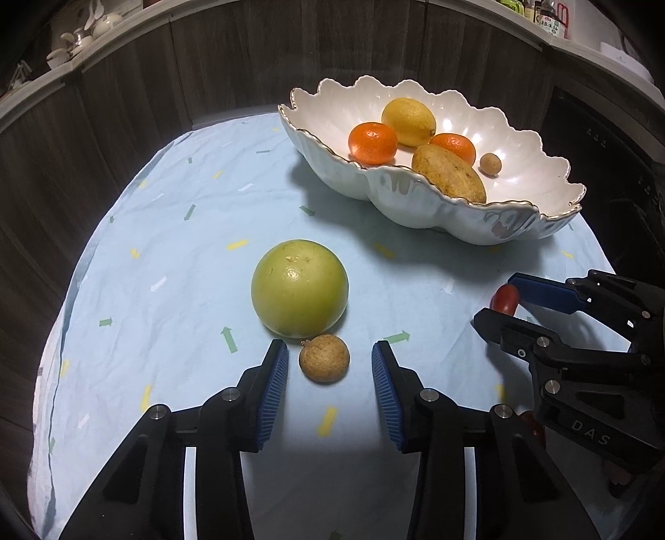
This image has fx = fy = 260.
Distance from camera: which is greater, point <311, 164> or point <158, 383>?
point <311, 164>
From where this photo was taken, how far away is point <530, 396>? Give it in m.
0.103
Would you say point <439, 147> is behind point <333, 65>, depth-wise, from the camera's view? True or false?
false
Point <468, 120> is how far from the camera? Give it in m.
0.243
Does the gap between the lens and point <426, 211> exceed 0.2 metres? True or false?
false
